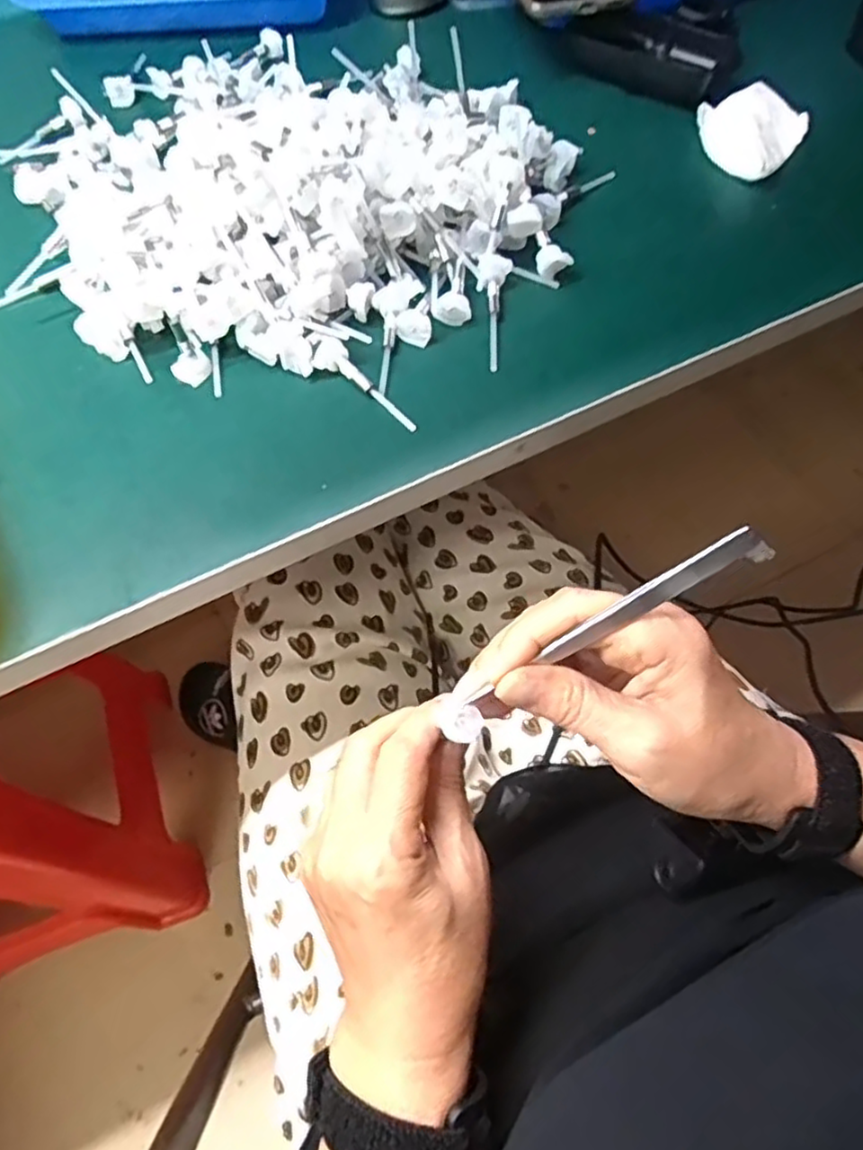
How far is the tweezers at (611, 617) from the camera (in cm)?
25.5
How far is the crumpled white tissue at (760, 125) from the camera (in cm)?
42.5
